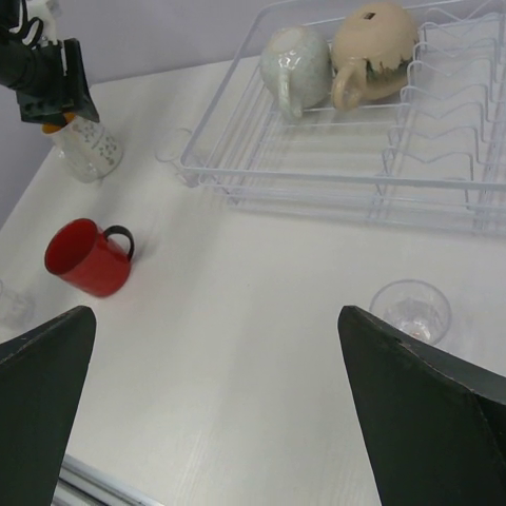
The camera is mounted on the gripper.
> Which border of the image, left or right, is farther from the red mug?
right
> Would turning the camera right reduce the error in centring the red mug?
no
